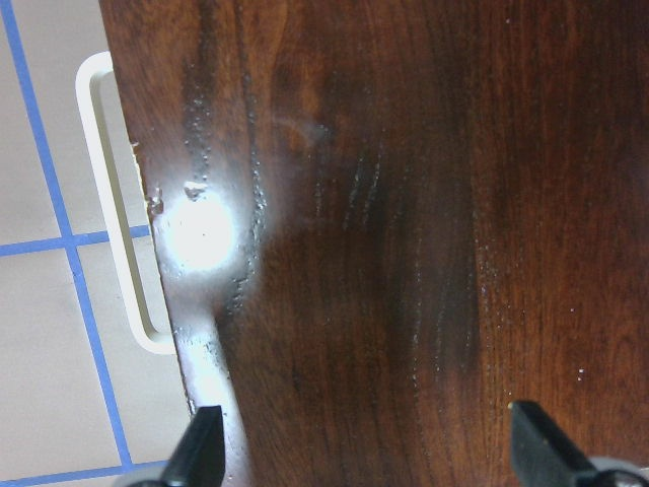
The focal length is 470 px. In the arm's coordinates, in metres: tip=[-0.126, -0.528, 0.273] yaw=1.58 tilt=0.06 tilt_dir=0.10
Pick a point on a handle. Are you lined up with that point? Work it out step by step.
Handle: at (97, 65)
Going straight down, the gripper lands at: (353, 340)
Offset right in the image ≈ -0.127 m
Offset up in the image ≈ 0.136 m
Image right, in the arm's axes = (cos(yaw), sin(yaw)) = (cos(1.58), sin(1.58)) = (-0.009, 1.000)
Image up, in the arm's axes = (-sin(yaw), cos(yaw)) = (-1.000, -0.009)
Move = offset right * image right + offset up * image up = -0.127 * (-0.009, 1.000) + 0.136 * (-1.000, -0.009) = (-0.135, -0.128) m
New position = tip + move = (-0.126, -0.528) + (-0.135, -0.128) = (-0.261, -0.656) m
Distance to move = sqrt((-0.135)^2 + (-0.128)^2) = 0.186 m
Lined up (within 0.02 m)? 0.186 >= 0.02, so no
